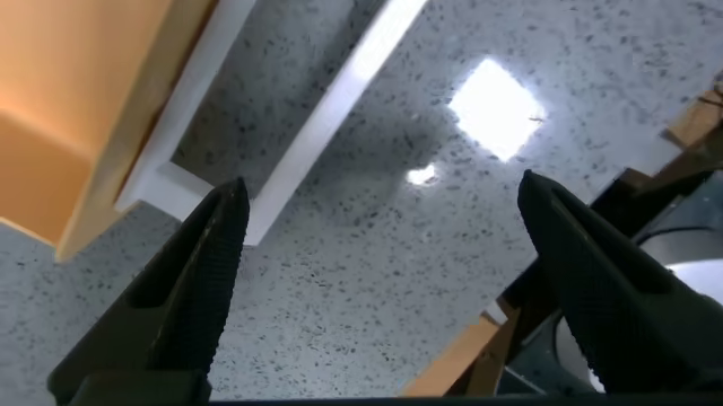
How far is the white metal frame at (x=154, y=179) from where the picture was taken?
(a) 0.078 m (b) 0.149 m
(b)
